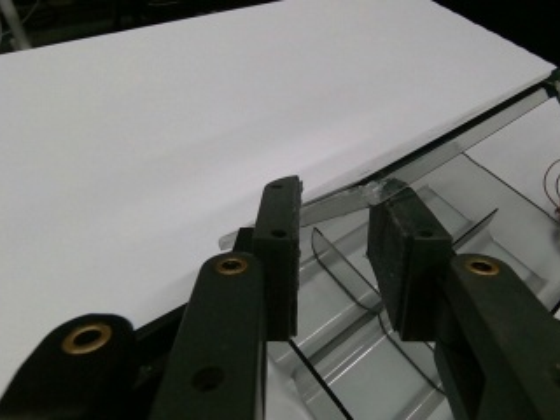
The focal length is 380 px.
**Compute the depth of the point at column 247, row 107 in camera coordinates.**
About 34.5 centimetres.

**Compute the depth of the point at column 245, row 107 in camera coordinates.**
About 34.5 centimetres.

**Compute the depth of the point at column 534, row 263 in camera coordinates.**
About 24.5 centimetres.

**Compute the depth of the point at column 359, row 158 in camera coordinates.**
About 31.2 centimetres.

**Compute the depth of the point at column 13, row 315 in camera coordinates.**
About 21.1 centimetres.

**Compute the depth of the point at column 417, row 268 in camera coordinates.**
About 6.5 centimetres.

